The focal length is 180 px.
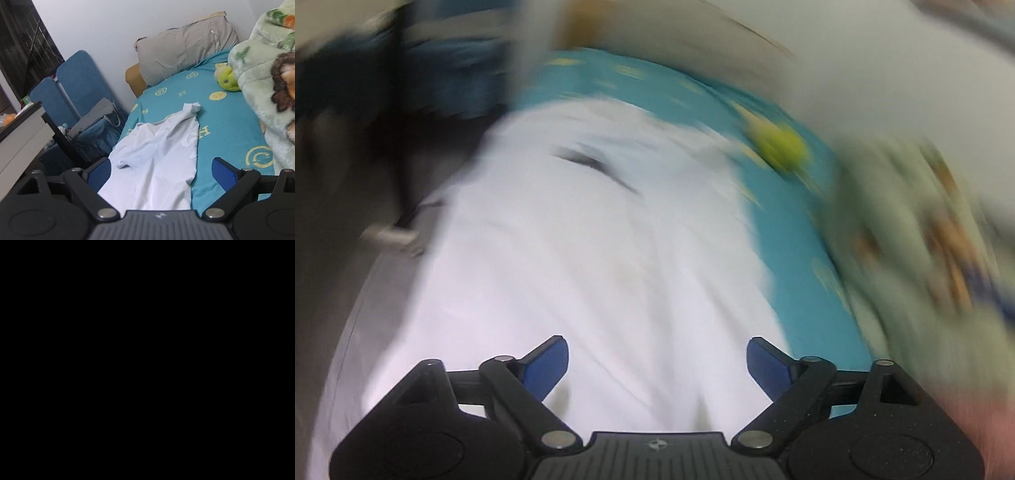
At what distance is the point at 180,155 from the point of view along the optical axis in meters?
0.478

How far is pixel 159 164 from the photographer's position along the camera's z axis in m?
0.494

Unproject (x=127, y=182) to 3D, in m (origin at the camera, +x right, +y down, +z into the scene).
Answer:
(-0.058, 0.173, 0.488)

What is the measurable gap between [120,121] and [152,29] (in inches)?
27.62

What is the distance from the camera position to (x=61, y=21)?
1261 mm

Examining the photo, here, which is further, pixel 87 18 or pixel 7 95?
pixel 7 95

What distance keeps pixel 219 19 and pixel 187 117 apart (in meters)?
0.848

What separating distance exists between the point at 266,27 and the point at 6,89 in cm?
237.2

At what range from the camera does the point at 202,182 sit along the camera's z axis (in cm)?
36.9

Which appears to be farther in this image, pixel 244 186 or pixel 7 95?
pixel 7 95

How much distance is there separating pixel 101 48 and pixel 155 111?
0.825 meters

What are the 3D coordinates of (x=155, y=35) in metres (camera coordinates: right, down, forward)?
(0.050, -0.597, 1.201)

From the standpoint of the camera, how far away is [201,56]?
1.039 meters

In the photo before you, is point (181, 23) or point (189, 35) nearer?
point (189, 35)

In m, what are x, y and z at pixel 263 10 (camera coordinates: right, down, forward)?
(0.776, -0.743, 0.897)

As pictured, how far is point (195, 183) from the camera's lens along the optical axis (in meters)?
0.380

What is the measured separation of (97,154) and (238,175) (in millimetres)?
1261

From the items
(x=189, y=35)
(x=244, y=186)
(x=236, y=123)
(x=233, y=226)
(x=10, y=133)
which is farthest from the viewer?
(x=189, y=35)

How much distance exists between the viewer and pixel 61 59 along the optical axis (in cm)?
147.6

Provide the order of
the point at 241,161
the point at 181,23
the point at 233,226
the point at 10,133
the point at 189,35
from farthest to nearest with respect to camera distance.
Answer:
the point at 181,23 → the point at 189,35 → the point at 10,133 → the point at 241,161 → the point at 233,226

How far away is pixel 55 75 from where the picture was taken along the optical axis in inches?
59.92

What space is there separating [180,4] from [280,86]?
1.166 metres

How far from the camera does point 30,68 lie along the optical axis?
157.6 centimetres
